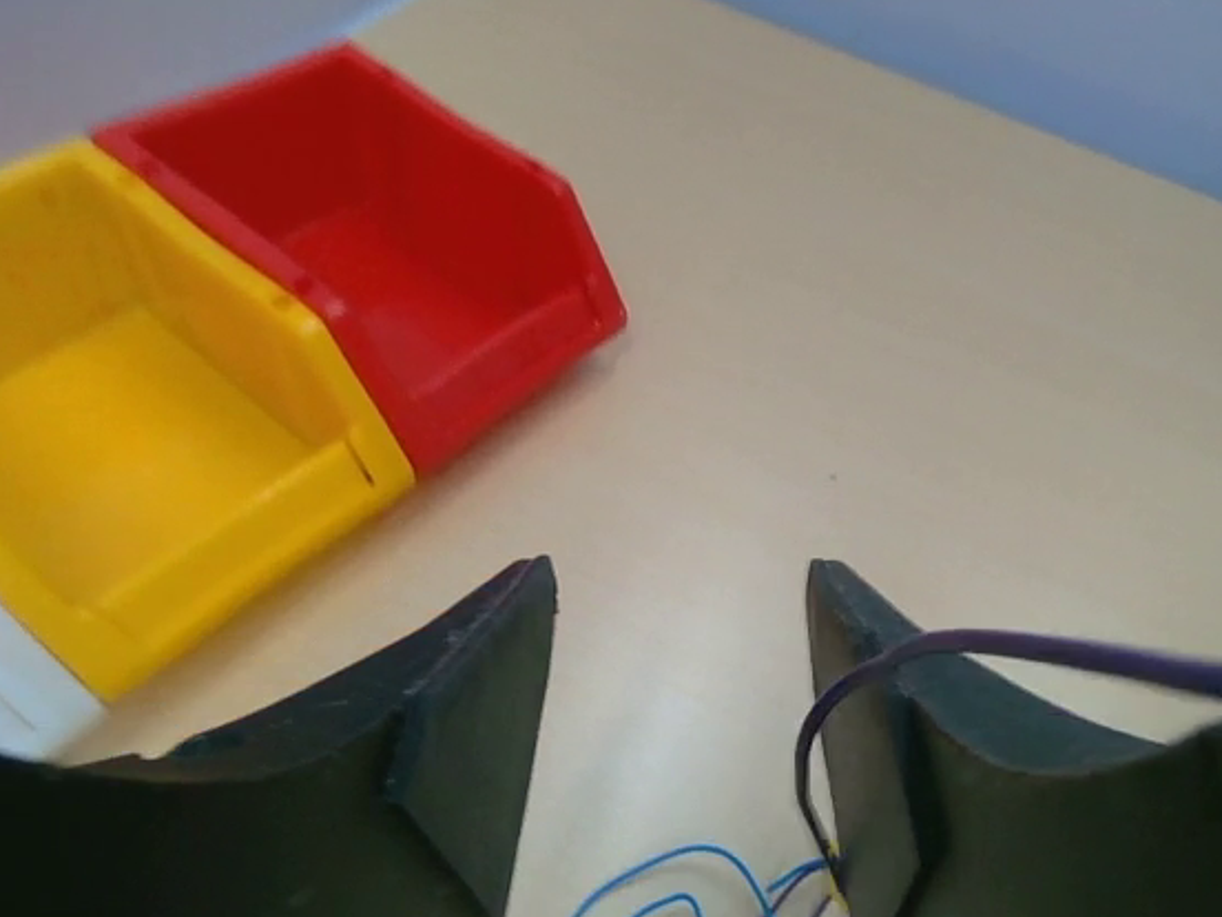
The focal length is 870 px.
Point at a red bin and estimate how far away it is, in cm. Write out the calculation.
Pixel: (448, 258)
Endpoints: (249, 77), (545, 383)
Span in pixels = √((545 − 249)² + (383 − 77)²) = 426 px
Actual span ≈ 19.0 cm
Distance from the camera = focal length × actual span ÷ span in pixels = 870 × 19.0 ÷ 426 = 38.8 cm
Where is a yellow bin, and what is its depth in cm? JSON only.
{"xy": [191, 439], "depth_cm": 34.8}
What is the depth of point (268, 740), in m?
0.07
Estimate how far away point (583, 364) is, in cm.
40.8
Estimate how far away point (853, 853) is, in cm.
10.1
